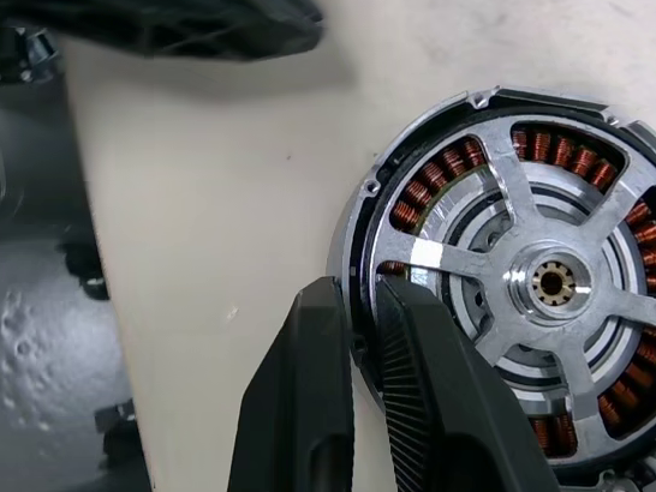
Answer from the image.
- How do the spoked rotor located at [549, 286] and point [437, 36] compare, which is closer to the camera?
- The spoked rotor located at [549, 286].
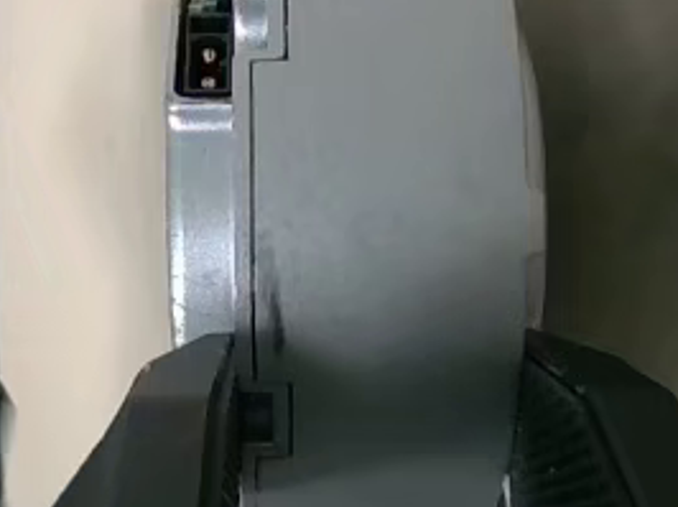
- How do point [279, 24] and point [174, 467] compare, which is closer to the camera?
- Point [174, 467].
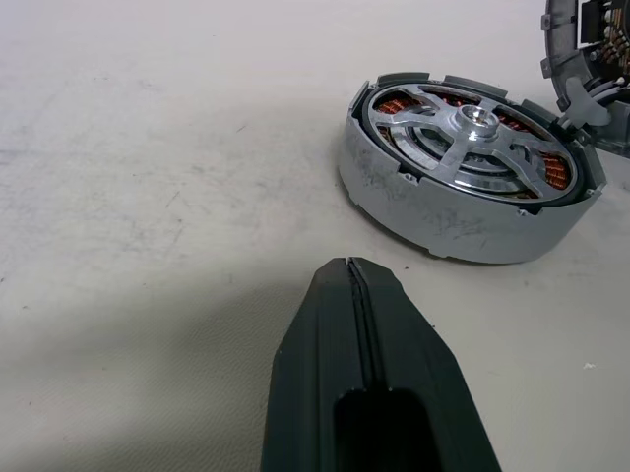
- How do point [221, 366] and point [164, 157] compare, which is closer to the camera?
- Point [221, 366].
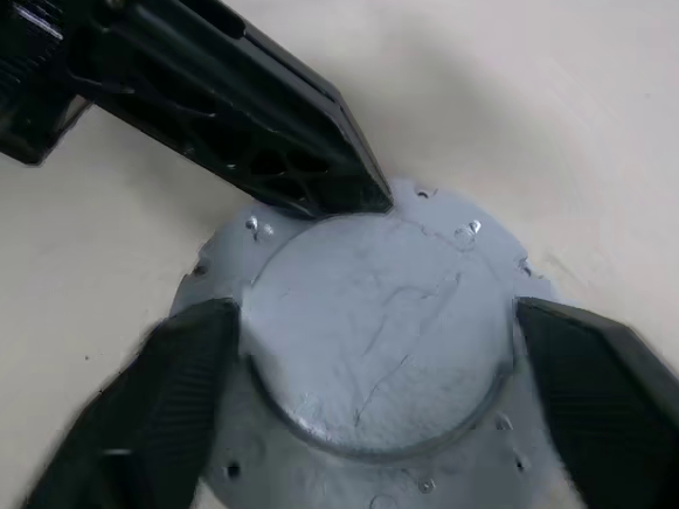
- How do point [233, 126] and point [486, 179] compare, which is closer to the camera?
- Point [233, 126].
